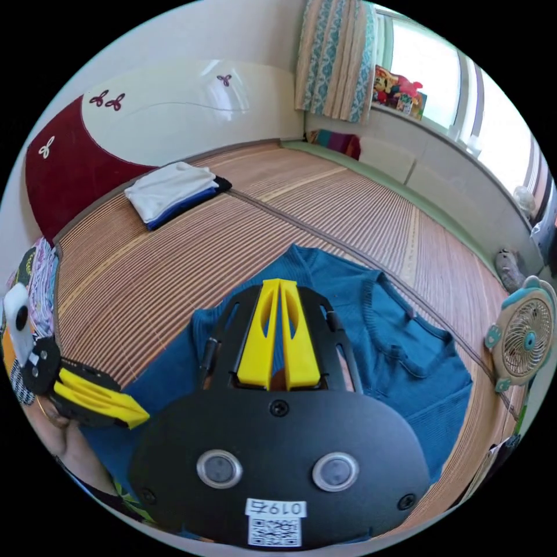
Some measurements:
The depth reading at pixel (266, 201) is six hundred two millimetres.
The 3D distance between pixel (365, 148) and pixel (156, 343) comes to two thousand three hundred forty-five millimetres.
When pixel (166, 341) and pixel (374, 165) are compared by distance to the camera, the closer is pixel (166, 341).
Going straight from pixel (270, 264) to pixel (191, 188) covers five hundred fifty-five millimetres.
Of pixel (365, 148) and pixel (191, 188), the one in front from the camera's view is pixel (191, 188).
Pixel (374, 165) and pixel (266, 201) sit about one thousand seven hundred fourteen millimetres from each other.
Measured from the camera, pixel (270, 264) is four hundred fifteen millimetres away.
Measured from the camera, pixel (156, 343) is two hundred eighty-three millimetres away.
